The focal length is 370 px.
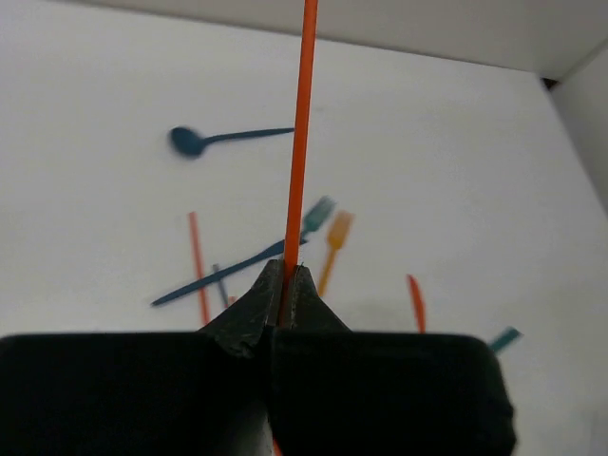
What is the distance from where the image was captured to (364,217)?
19.42 inches

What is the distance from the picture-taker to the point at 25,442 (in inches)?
1.14

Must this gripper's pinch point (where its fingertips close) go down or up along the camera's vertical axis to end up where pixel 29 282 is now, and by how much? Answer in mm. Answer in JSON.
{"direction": "down", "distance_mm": 31}

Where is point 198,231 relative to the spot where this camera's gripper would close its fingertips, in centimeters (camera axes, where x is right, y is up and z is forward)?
(-11.2, 1.7, 26.6)

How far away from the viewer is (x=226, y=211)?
1.428 ft

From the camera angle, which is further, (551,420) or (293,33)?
(293,33)

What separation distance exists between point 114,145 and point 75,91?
0.086 metres

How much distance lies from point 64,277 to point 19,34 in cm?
31.1

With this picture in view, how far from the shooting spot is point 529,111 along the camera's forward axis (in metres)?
0.706

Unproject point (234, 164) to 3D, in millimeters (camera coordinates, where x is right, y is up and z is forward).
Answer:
(-86, 82, 462)

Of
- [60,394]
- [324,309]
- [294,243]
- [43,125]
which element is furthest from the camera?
[43,125]

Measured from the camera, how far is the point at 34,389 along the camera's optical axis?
3.1cm

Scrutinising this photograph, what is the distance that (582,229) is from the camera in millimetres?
621

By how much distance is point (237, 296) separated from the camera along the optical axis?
0.400 meters

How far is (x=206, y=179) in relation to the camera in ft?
1.454

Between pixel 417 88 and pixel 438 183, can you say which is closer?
pixel 438 183

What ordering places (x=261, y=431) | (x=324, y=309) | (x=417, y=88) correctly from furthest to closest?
1. (x=417, y=88)
2. (x=324, y=309)
3. (x=261, y=431)

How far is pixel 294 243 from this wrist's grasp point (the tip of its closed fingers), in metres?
0.013

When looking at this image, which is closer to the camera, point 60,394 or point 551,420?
point 60,394

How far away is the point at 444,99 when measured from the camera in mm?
640

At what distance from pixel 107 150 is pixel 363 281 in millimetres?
334

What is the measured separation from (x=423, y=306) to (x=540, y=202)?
31.6 centimetres

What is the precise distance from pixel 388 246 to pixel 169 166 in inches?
11.34

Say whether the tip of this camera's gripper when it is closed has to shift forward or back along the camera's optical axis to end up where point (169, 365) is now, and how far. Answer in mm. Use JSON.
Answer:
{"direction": "back", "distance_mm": 116}

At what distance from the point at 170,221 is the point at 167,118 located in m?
0.140

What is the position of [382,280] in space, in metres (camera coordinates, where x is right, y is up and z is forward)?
(0.098, -0.061, 0.465)

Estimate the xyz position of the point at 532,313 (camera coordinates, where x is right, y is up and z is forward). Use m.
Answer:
(0.320, -0.116, 0.518)
